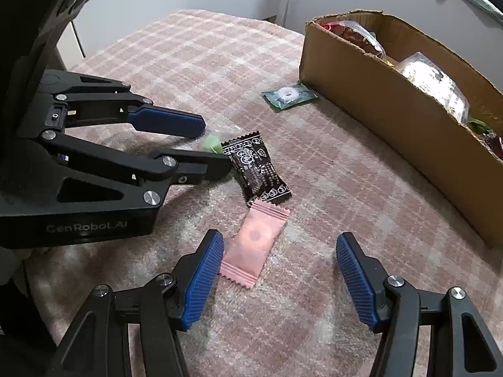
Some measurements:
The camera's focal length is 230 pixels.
To get the cardboard box at (406, 120) out of the picture by the longest sideways route, do I slide it left or right? Answer in JSON.
Answer:
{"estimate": "left"}
Viewing this photo on a small screen that starts at the top and scrolls down, which of the black packet at (256, 170) or the pink packet at (252, 245) comes into view last? Answer in JSON.
Answer:
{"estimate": "the pink packet"}
A person stands in front of the camera, facing it. Which of their hands, right or left, is farther from the cardboard box at (406, 120)? Answer in JSON.
Answer:
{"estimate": "right"}
